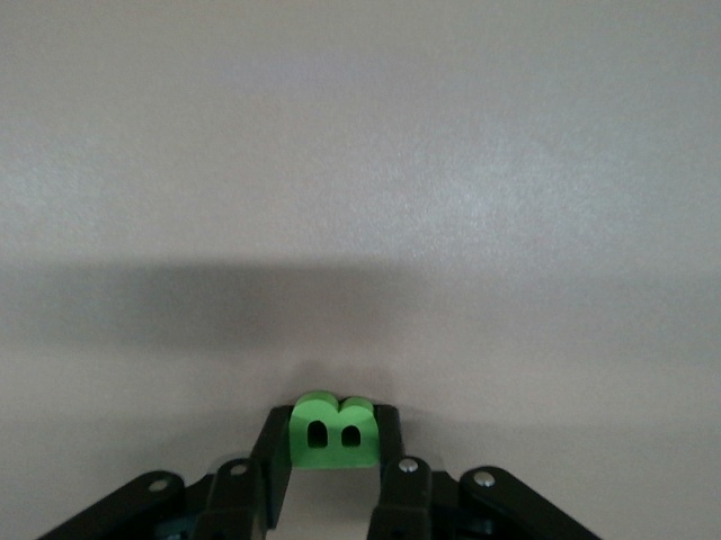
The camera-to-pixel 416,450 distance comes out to 15.7 centimetres.
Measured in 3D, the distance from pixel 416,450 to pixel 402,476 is 4.7 centimetres.
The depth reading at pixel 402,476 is 11.2 centimetres.
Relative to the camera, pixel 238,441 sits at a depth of 15.7 centimetres.
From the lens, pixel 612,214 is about 15.4 centimetres away.
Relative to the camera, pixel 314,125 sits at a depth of 15.2 centimetres.
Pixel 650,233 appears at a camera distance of 15.4 centimetres.
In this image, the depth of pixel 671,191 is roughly 15.3 centimetres.
